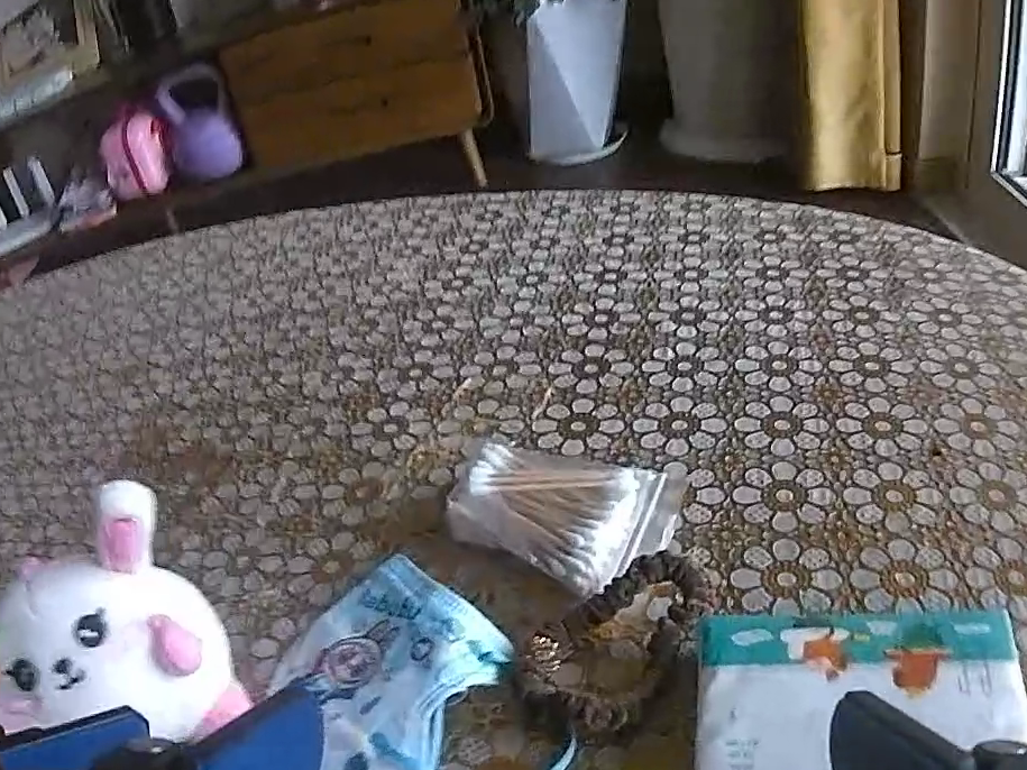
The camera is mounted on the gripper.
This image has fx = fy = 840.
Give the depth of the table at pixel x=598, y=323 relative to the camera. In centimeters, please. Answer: 46 centimeters
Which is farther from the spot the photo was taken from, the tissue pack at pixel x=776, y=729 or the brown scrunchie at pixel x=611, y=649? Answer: The brown scrunchie
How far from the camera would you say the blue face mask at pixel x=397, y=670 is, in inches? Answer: 12 inches
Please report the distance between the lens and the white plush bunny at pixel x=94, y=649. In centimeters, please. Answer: 25 centimeters
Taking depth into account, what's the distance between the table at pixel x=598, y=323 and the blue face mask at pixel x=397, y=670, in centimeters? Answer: 24 centimeters
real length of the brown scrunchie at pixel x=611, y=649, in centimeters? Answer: 7 centimeters
